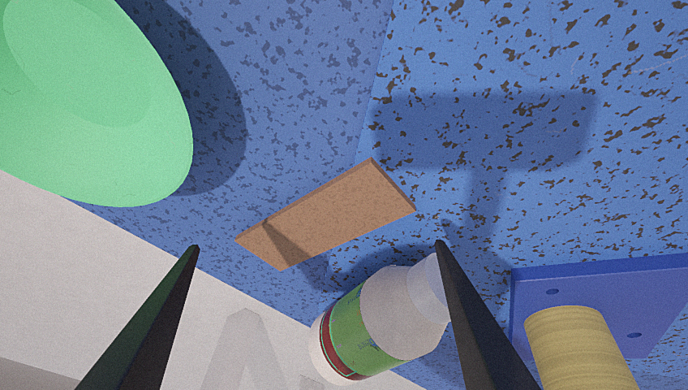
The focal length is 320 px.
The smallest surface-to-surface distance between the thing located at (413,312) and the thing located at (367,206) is 2.2 cm.
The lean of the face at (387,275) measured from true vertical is 21°.
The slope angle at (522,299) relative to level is 0°.
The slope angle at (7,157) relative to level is 48°.
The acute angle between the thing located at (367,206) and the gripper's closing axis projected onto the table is 39°.
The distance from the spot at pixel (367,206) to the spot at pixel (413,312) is 5.3 cm.
